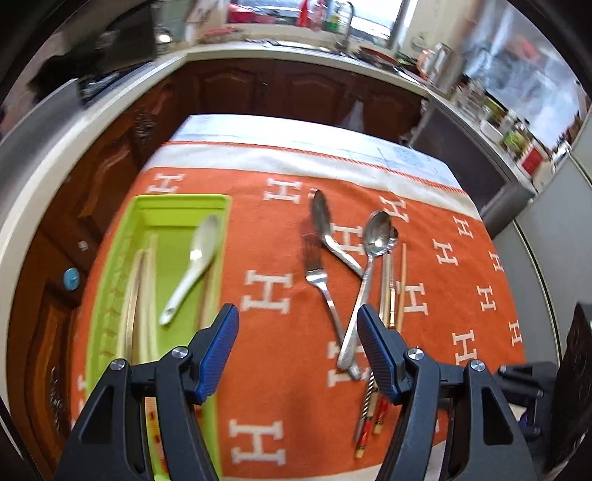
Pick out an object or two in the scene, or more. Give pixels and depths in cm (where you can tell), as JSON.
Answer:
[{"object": "pale countertop", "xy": [258, 51]}, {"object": "lime green tray", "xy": [110, 266], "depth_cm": 16.5}, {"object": "grey appliance", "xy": [555, 241]}, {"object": "fork", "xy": [326, 296], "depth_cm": 23.2}, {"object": "white ceramic spoon", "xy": [194, 262], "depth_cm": 21.4}]

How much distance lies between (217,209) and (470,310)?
0.368 m

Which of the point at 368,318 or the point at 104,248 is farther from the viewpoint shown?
the point at 104,248

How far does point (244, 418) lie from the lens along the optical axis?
157mm

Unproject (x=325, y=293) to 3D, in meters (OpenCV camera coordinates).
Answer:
(0.032, 0.045, 0.234)

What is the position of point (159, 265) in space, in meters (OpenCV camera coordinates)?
(-0.147, 0.016, 0.217)

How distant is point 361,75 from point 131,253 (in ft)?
3.307

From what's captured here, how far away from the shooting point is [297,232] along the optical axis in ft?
0.898

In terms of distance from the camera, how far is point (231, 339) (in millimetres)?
104

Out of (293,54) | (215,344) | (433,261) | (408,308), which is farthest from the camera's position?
(293,54)

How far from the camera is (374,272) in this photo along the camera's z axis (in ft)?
0.855

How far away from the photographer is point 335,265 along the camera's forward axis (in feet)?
0.844

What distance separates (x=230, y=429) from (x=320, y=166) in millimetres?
372

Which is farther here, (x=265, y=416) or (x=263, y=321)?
(x=263, y=321)

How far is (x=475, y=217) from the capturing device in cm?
38.4

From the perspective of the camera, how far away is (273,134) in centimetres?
39.8

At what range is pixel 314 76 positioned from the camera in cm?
72.2

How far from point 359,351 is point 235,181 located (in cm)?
26.7
